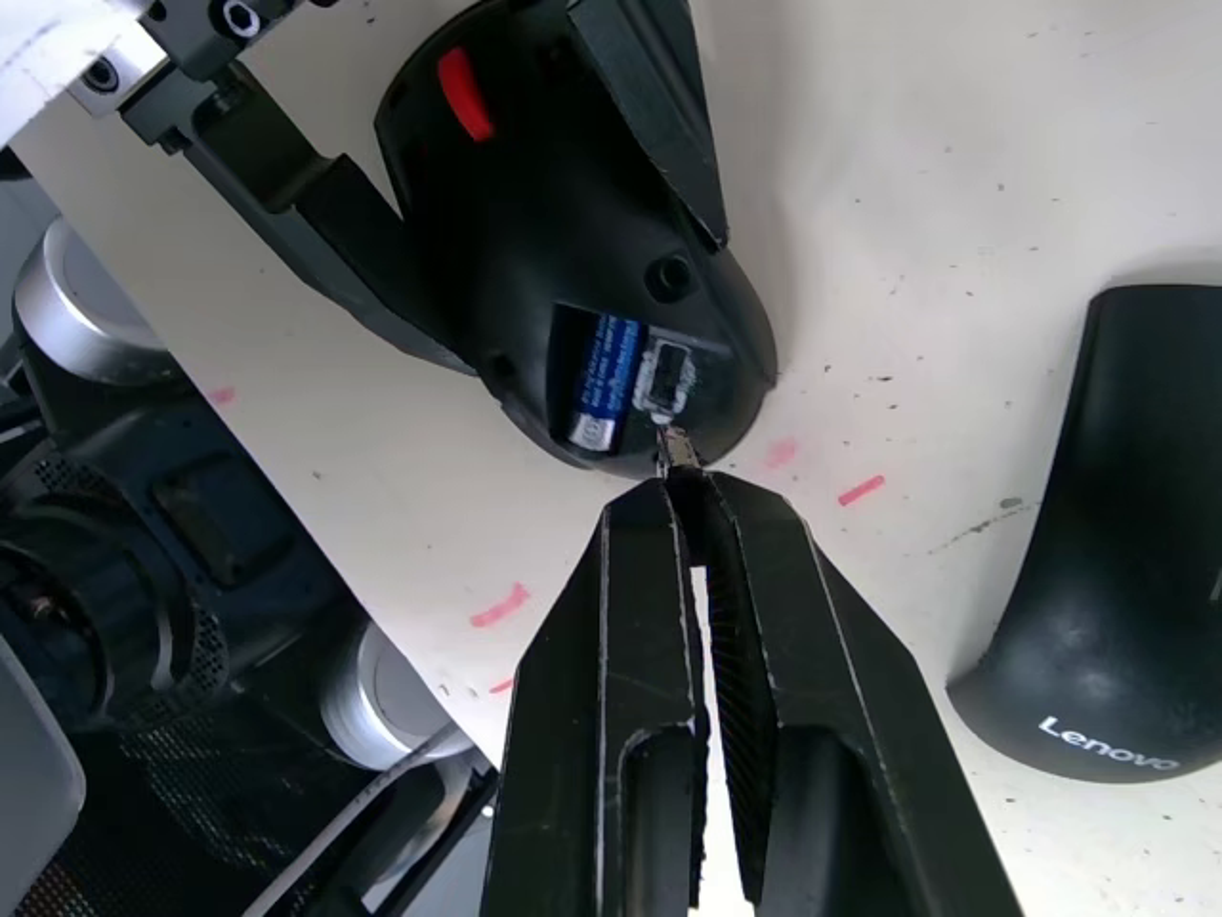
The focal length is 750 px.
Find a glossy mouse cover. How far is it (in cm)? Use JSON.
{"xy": [1110, 556], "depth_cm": 13.9}
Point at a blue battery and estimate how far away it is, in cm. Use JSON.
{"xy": [600, 381], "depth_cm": 15.3}
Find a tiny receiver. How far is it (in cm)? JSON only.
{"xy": [674, 446], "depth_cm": 12.3}
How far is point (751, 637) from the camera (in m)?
0.068
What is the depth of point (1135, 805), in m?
0.175
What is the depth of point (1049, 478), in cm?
14.7
